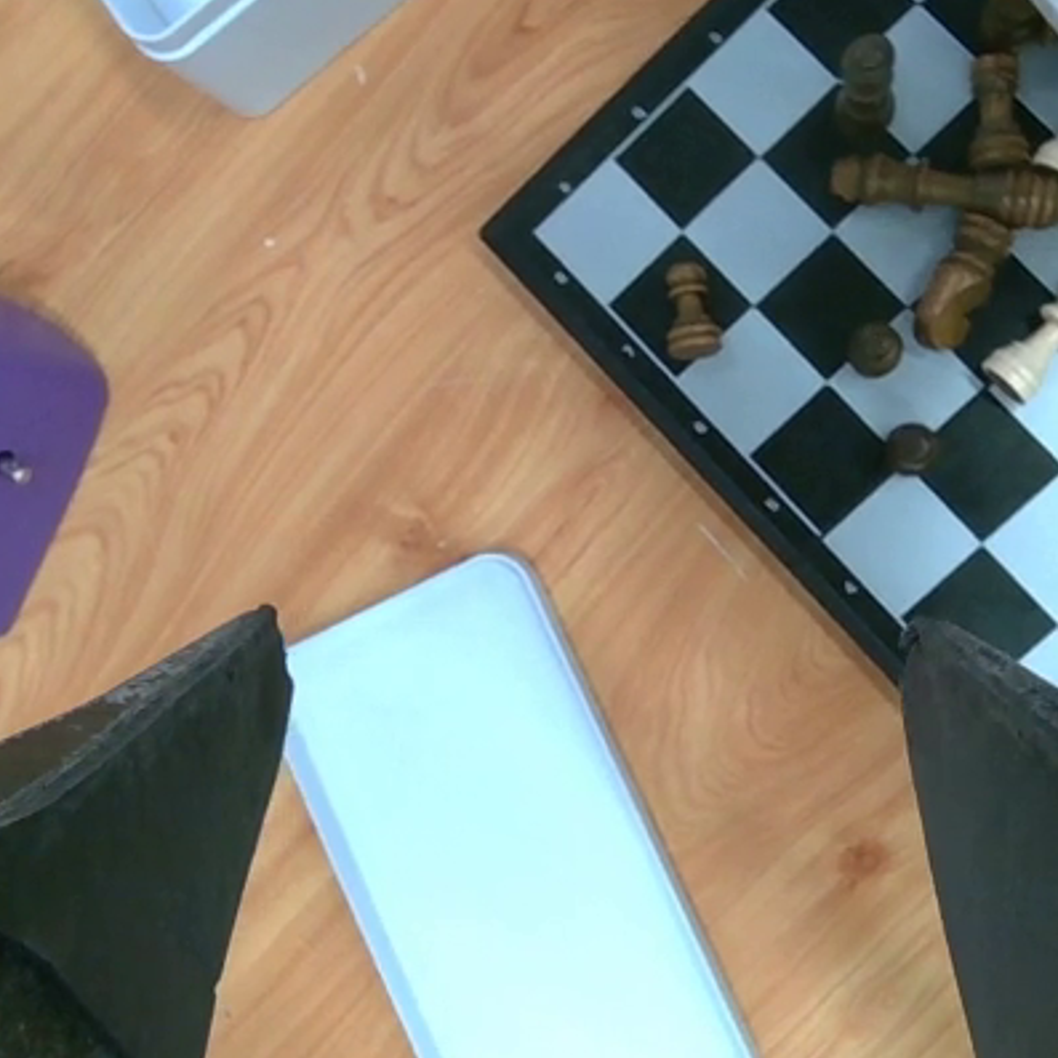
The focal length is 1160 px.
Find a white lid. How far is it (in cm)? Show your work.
Pixel: (523, 867)
Edge pixels: (369, 946), (645, 819)
Span in the image = sqrt((645 - 369)**2 + (946 - 819)**2) = 304 px
Actual span ~ 10.2 cm
Depth = focal length * actual span / span in the image = 1160 * 10.2 / 304 = 38.9 cm
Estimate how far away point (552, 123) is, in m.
0.374
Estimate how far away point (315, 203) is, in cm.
38.9
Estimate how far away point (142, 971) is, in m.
0.101
